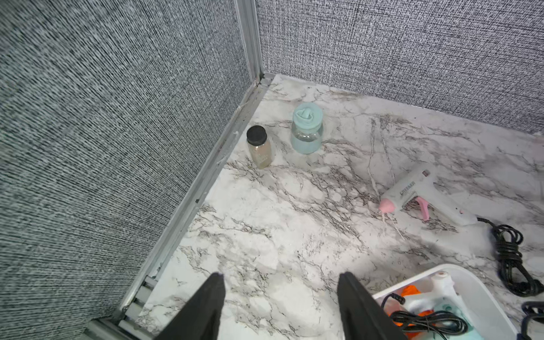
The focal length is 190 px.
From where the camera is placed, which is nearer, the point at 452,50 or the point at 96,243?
the point at 96,243

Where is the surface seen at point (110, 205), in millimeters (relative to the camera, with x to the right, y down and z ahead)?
(-296, 53, 336)

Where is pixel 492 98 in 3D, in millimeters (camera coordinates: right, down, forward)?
(555, -184, 491)

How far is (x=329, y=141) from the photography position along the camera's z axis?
49.9 centimetres

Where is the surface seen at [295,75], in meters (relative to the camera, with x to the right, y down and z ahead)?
(0.058, -0.298, 0.620)

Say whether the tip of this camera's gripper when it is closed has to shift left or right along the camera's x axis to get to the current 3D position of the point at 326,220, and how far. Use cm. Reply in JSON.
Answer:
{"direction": "right", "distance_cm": 10.5}

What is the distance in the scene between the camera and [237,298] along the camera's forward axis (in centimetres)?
36.0

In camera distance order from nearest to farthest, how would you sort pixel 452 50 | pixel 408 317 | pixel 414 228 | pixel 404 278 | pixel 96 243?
pixel 408 317
pixel 96 243
pixel 404 278
pixel 414 228
pixel 452 50

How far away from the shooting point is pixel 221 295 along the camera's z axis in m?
0.091

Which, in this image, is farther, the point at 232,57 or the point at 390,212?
the point at 232,57

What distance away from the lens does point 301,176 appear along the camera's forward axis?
460mm

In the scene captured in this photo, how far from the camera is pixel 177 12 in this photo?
35.4 cm

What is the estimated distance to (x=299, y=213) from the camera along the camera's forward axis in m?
0.423

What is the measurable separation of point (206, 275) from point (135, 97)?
334 millimetres

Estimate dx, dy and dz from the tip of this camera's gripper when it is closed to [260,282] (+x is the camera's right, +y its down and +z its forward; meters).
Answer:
(-0.034, 0.149, 0.274)

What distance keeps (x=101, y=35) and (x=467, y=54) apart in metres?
0.723

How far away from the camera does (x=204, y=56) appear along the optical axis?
440mm

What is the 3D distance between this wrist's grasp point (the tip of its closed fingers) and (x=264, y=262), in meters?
0.313

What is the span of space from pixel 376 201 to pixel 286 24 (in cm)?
50.0

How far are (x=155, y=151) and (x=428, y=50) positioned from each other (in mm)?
674

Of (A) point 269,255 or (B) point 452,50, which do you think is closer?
(A) point 269,255

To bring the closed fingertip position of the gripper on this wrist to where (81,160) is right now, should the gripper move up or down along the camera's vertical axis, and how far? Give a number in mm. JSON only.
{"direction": "up", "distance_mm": 69}

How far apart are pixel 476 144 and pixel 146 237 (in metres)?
0.813

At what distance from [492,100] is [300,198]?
56.0 cm

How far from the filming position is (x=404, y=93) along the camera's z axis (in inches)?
21.92

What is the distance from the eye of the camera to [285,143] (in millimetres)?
503

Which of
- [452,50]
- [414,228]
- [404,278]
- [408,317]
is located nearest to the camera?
[408,317]
